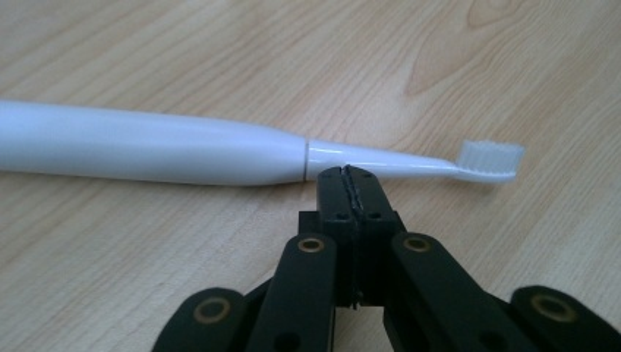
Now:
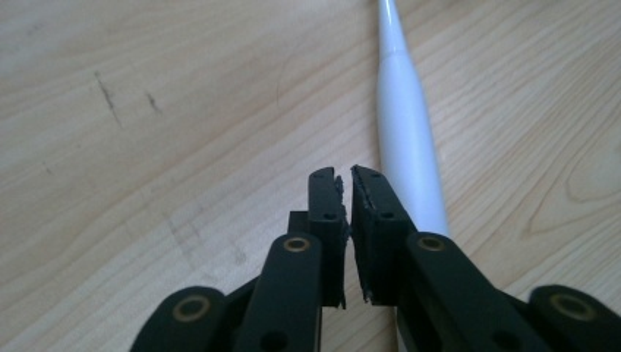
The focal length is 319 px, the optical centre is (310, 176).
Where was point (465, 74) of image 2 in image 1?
[237, 29]
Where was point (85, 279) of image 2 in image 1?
out of view
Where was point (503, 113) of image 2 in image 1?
[278, 70]
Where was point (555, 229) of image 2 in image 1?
hidden
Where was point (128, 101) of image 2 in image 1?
out of view
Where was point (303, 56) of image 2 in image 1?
[35, 21]
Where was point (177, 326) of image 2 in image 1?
on the gripper
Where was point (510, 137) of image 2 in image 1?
[284, 95]
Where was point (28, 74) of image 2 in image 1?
out of view
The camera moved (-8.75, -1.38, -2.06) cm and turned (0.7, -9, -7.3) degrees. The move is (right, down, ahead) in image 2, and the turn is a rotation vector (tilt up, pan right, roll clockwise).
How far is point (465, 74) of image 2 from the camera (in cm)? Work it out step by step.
Same point in image 1: (237, 29)
Lens distortion: small
Corrected for the turn = (237, 29) rotated by (-0.7, 9, 7.3) degrees = (307, 32)
Disparity in x = 307 - 465 = -158 px
Pixels from centre = 307 - 310 = -3 px
Depth = (focal length * move right - pixels from centre * move ahead) / disparity = (319 * (-8.75) - (-3) * (-2.06)) / (-158) = (-2791.25 - 6.18) / (-158) = -2797.43 / (-158) = 17.7 cm
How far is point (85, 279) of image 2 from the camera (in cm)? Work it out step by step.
Same point in image 1: out of view, so can't triangulate
Depth by eye ~ 14.6 cm
